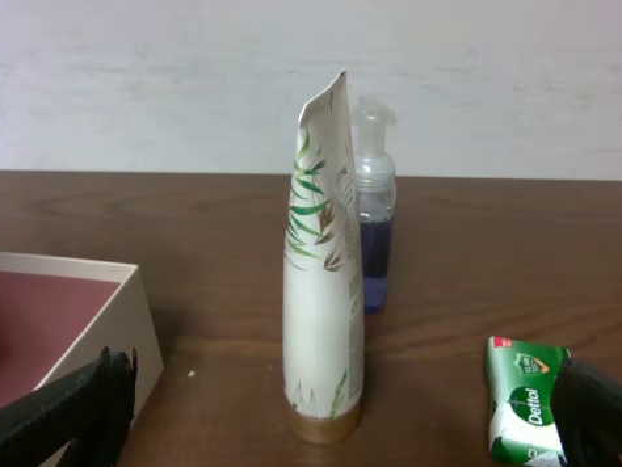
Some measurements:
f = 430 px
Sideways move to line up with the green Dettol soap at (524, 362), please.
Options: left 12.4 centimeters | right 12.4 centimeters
right 12.4 centimeters
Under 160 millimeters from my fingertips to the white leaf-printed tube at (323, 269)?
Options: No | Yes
Yes
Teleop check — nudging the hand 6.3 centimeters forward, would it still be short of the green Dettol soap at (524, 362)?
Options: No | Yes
Yes
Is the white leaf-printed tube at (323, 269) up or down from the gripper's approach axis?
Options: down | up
down
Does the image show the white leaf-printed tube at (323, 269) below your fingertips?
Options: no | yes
no
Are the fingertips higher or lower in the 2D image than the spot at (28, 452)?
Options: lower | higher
higher
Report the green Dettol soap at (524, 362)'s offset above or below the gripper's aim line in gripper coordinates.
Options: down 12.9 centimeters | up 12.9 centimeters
down 12.9 centimeters
